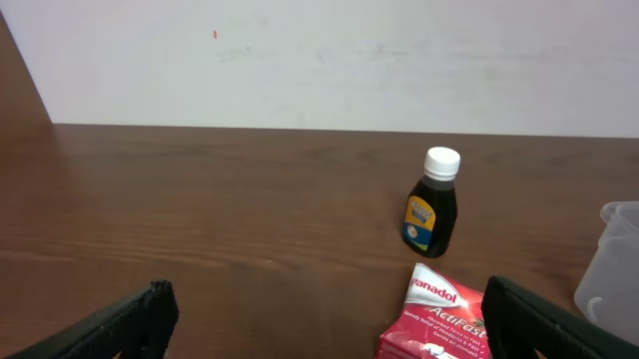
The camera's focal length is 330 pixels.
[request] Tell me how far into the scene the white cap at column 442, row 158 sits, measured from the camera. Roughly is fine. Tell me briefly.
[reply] Around 29 cm.
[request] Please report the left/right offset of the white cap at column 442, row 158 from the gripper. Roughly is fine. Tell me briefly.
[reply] Looks like 11 cm to the right.
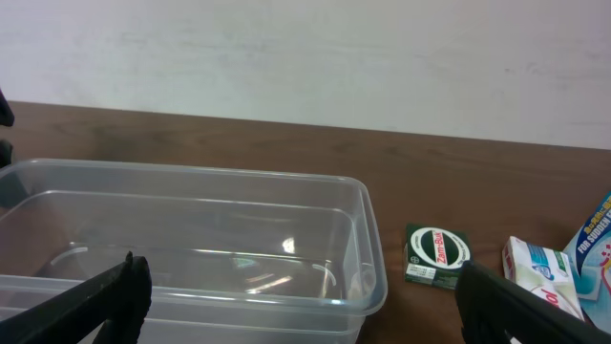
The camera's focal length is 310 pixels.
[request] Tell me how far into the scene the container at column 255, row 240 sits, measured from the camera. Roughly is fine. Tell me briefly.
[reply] Around 31 cm.
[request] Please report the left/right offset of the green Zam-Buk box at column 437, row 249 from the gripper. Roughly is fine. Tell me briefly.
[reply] Looks like 13 cm to the right.
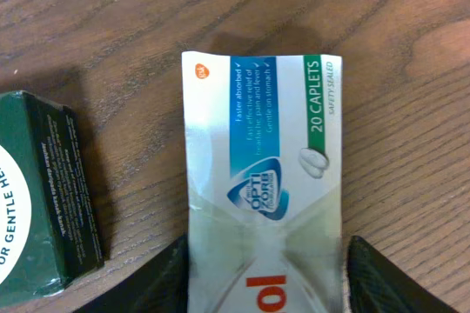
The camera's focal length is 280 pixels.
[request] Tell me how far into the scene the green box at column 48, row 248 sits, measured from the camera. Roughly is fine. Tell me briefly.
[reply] Around 8 cm.
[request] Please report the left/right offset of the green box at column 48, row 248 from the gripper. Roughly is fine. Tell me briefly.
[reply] Looks like 7 cm to the left.
